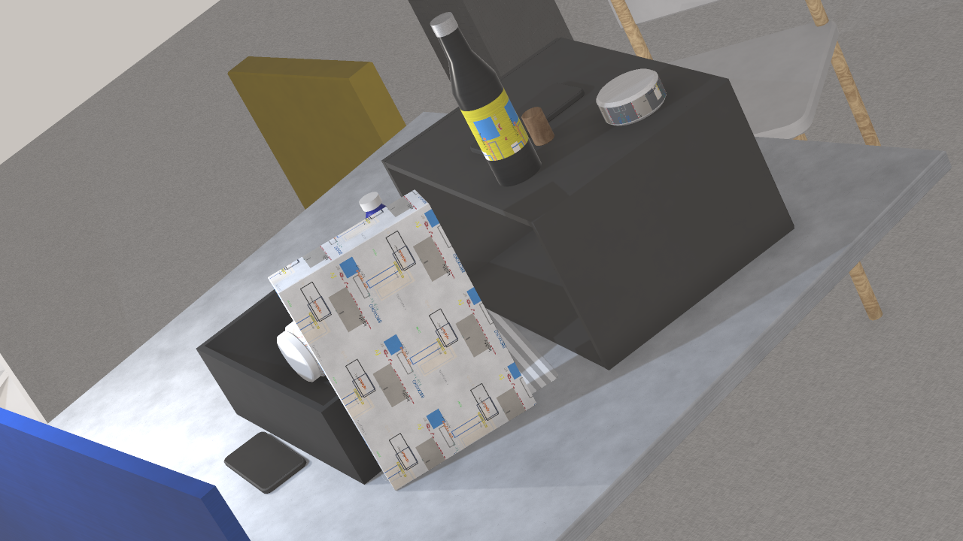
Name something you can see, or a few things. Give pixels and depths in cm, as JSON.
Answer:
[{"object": "can", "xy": [631, 97], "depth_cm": 258.8}, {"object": "box", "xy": [404, 339], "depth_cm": 252.0}]

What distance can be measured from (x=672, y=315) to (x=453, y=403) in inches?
11.90

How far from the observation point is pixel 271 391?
8.877 ft

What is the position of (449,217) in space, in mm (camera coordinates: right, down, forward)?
(-45, -75, 2924)

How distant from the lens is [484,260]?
2.966 m

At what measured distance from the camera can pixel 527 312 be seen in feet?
9.178

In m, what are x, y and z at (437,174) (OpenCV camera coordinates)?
(-0.058, -0.127, 2.742)

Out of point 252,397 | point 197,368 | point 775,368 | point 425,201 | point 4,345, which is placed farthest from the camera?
point 4,345

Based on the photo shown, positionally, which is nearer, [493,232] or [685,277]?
[685,277]

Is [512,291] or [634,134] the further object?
[512,291]

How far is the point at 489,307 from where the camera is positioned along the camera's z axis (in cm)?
286.4

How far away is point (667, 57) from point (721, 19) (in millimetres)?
188

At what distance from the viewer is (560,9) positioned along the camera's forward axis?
20.112 ft

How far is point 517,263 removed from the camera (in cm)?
292.8

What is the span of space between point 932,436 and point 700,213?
1218 mm

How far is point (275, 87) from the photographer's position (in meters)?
5.040

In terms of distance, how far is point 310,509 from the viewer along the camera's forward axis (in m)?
2.641

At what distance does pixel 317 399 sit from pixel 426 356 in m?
0.377
